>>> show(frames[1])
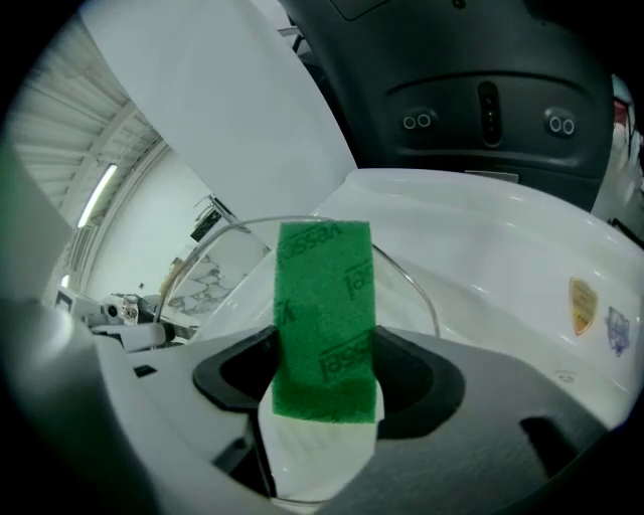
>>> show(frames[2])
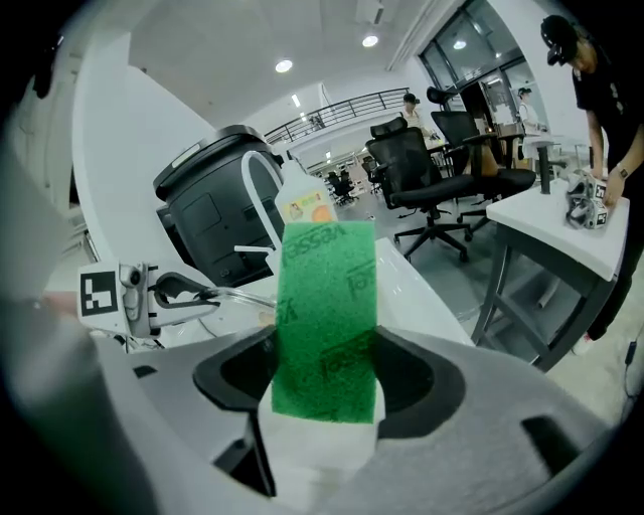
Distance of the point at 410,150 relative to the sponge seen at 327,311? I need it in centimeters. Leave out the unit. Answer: 145.0
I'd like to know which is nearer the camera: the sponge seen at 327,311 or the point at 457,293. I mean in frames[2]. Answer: sponge seen at 327,311
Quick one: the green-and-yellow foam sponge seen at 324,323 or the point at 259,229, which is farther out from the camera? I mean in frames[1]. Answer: point at 259,229
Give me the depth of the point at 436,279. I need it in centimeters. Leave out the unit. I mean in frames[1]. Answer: 11.9
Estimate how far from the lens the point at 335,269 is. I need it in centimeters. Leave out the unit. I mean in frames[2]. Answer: 9.6
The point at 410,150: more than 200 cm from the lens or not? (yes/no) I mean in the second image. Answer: no
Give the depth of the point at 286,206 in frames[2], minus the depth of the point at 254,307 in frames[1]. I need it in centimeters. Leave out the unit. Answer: 7.0
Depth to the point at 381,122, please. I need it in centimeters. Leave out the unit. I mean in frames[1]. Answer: 21.0
